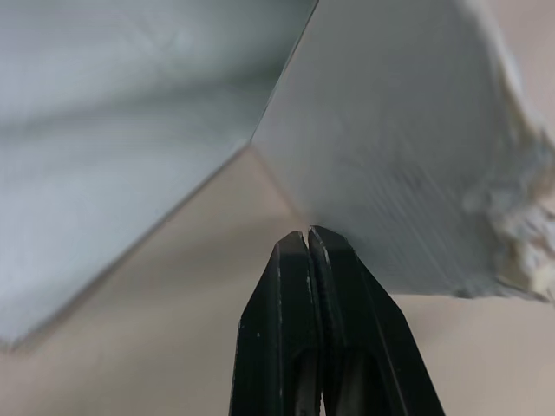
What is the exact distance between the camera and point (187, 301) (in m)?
0.10

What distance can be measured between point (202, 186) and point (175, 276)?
0.03m

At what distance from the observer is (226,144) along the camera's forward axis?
12.0cm

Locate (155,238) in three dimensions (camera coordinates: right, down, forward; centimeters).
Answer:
(-3.9, 1.0, 10.5)

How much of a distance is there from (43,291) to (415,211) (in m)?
0.10

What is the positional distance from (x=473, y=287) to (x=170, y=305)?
0.08m

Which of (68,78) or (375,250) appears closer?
(375,250)

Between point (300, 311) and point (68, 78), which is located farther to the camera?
point (68, 78)

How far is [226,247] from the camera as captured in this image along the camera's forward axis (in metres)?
0.11

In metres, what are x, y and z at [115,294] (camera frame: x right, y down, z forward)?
(-0.048, 0.026, 0.099)

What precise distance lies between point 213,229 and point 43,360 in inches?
2.31

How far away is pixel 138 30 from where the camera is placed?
0.402 feet

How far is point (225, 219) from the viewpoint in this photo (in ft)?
0.37

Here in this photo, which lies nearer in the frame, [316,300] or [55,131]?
[316,300]

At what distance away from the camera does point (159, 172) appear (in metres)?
0.11

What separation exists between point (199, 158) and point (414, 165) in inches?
2.93

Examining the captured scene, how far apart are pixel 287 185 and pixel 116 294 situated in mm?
62

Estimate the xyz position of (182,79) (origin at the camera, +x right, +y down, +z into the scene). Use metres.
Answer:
(-0.035, -0.047, 0.123)

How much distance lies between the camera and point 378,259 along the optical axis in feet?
0.27

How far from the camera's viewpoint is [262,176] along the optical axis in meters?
0.12

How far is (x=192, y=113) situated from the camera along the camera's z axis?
0.395 ft
